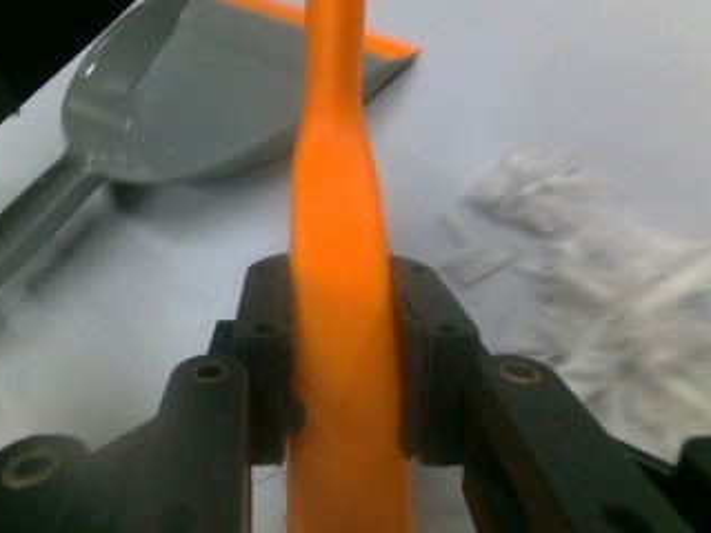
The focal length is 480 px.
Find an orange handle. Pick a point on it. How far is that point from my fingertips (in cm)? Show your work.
Where the fingertips would meet: at (332, 293), depth ≈ 11.2 cm
Orange handle: at (349, 485), depth ≈ 7.7 cm
Ahead = object depth - fingertip depth = 7.7 - 11.2 = -3.5 cm
Right of the fingertips ≈ 0.0 cm
Down from the fingertips ≈ 2.8 cm
Total distance = √(ahead² + right² + down²) = √((-3.5)² + 0.0² + 2.8²) = 4.5 cm
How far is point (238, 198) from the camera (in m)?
0.238
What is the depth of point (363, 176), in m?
0.097
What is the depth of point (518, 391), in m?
0.065
